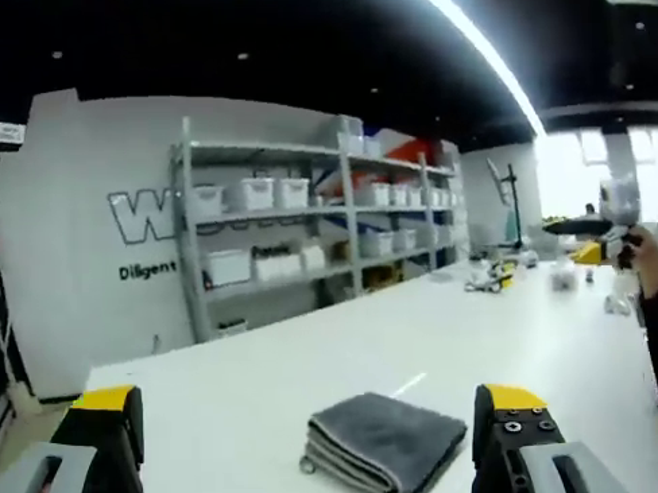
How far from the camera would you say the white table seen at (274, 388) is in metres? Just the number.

0.56

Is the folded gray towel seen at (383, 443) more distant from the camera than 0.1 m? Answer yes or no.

Yes

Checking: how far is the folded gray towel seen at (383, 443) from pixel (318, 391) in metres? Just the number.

0.26

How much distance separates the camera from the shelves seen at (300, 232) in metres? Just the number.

3.12

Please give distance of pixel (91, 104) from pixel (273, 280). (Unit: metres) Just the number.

2.37

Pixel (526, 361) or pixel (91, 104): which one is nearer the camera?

pixel (526, 361)

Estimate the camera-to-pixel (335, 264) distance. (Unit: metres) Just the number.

2.93

